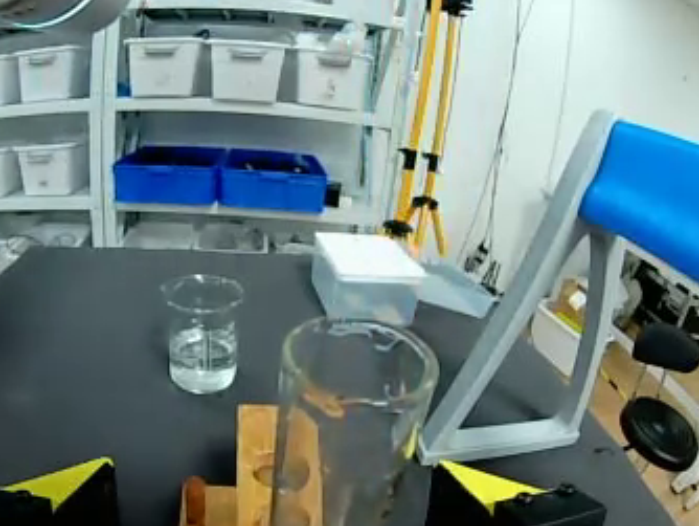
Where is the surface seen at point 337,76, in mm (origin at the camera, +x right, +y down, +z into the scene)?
(-23, -705, 1571)

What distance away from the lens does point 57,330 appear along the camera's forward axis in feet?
1.237

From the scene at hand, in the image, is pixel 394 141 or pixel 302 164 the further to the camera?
pixel 302 164

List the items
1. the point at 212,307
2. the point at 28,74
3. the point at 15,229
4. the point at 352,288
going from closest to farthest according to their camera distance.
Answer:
1. the point at 212,307
2. the point at 352,288
3. the point at 28,74
4. the point at 15,229

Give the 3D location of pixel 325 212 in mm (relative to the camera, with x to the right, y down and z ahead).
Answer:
(-96, -207, 1810)

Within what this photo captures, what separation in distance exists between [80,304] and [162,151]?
5.766ft

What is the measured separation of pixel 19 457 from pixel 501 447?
370mm

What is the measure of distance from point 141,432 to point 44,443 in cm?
7.6

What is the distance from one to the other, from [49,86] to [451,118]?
198.5 centimetres

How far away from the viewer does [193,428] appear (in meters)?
0.299

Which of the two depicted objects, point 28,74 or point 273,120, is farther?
point 273,120

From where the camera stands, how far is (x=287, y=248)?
2.020 meters

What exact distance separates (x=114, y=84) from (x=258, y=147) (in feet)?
2.823

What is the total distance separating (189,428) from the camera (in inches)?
11.75

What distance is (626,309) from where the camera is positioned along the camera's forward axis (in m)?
2.499

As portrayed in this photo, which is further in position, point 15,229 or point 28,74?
point 15,229

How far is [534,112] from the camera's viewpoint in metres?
2.418

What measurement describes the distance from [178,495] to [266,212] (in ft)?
5.056

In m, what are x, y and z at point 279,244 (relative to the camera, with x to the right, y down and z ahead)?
(-0.348, -0.096, 2.191)

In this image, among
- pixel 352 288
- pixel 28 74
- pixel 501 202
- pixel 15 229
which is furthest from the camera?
pixel 501 202

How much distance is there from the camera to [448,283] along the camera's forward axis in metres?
0.562

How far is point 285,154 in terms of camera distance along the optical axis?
2147 mm

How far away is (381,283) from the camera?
18.77 inches
